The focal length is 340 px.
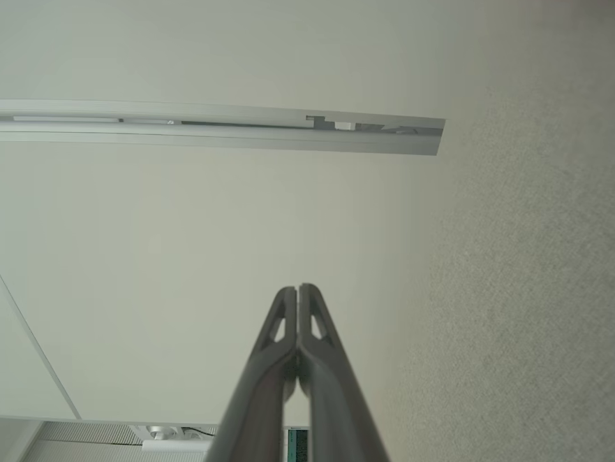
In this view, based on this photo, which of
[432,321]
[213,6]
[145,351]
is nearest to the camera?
[432,321]

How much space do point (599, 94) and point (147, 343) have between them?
1.049 metres

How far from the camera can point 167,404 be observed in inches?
42.26

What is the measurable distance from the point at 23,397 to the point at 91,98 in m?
1.023

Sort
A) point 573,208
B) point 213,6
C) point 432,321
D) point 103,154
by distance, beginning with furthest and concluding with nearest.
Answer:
point 103,154 > point 213,6 > point 432,321 > point 573,208

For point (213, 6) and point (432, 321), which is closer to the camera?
point (432, 321)

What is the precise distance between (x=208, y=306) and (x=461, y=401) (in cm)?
72.0

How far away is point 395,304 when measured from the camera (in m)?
0.856

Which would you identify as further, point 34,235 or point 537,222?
point 34,235

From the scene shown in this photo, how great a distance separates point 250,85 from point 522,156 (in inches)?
20.48

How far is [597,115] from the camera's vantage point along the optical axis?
0.555 ft

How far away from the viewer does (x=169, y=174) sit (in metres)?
0.709

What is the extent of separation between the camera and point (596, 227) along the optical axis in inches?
6.43

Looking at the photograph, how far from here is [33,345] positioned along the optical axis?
2.964ft

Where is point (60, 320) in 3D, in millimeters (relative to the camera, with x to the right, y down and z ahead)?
(-685, 245, 900)

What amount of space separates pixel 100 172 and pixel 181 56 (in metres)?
0.295

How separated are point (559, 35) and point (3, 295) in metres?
1.139

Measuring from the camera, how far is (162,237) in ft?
2.556

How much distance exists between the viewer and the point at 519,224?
220 mm

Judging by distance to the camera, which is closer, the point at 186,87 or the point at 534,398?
the point at 534,398

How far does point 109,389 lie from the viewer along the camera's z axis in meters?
1.043

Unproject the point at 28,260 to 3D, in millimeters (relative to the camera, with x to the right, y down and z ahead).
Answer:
(-691, 70, 811)

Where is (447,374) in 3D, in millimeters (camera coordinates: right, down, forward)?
(121, 124, 293)
